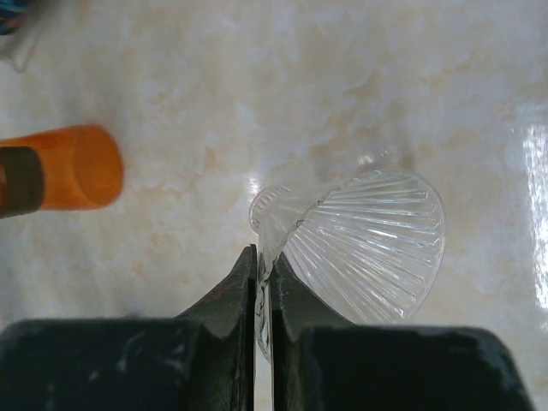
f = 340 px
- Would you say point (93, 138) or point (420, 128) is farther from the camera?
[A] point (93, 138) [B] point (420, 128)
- [A]
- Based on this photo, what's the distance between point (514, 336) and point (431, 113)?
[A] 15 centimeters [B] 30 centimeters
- [A]
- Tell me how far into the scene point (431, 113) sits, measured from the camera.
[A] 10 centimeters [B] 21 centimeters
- [B]
